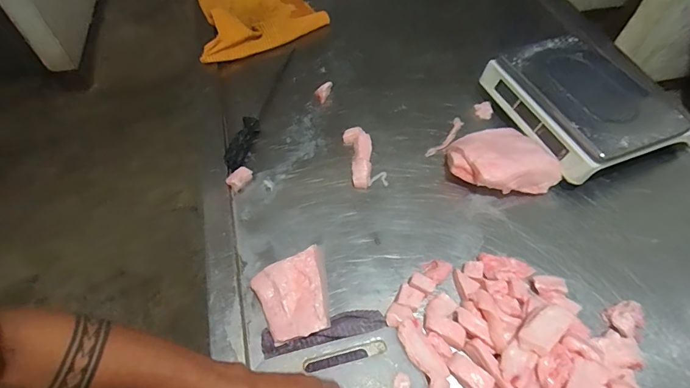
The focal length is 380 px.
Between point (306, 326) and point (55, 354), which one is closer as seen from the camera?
point (55, 354)

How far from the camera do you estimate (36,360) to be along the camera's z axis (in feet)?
1.085

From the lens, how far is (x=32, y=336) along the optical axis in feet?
1.093

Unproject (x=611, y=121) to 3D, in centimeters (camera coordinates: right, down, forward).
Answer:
(49.3, -13.4, 71.3)

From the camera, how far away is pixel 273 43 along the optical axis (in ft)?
3.283

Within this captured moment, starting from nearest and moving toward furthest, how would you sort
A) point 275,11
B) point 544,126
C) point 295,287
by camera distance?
point 295,287 < point 544,126 < point 275,11

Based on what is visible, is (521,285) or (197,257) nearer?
(521,285)

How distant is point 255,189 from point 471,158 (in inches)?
16.41

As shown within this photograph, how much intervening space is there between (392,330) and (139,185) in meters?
1.539

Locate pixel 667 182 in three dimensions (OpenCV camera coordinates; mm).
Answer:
(651, -23, 775)

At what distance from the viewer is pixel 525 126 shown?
2.625ft

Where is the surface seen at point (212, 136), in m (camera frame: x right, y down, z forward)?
(-0.626, -0.269, 1.816)

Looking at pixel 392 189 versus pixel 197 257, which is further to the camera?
pixel 197 257

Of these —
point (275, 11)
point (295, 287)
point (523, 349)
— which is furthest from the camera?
point (275, 11)

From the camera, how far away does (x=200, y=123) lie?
1836 millimetres

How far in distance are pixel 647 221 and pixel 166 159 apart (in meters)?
1.766

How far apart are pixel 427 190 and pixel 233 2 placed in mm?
792

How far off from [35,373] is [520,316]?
598 millimetres

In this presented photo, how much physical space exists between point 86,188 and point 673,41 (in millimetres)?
2804

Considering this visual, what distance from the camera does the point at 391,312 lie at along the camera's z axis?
606 mm

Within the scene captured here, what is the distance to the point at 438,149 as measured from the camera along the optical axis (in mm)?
805

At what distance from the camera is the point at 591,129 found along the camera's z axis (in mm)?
709

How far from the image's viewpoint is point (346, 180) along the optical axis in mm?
761
